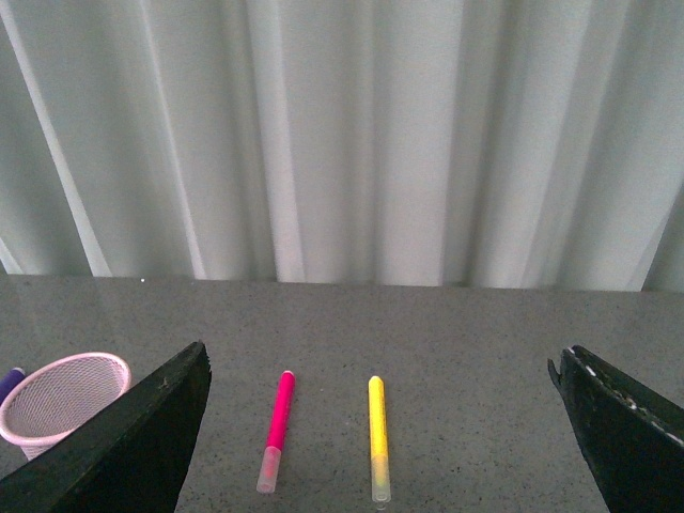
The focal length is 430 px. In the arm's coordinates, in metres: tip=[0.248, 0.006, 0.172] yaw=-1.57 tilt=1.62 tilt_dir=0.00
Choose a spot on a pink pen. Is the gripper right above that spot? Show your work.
Pink pen: pixel (276, 429)
Where the gripper would land: below the image
Offset right in the image: about -0.078 m
Offset up in the image: about 0.211 m
Image right, in the arm's axes = (cos(yaw), sin(yaw)) = (cos(-1.57), sin(-1.57)) = (0.001, -1.000)
Image up, in the arm's axes = (-sin(yaw), cos(yaw)) = (1.000, 0.001)
Move = offset right * image right + offset up * image up = -0.078 * (0.001, -1.000) + 0.211 * (1.000, 0.001) = (0.211, 0.078) m
New position = tip + move = (0.248, 0.006) + (0.211, 0.078) = (0.459, 0.084) m
Length of the move = sqrt(0.211^2 + 0.078^2) = 0.225 m
Lined up (within 0.02 m)? 0.225 >= 0.02, so no
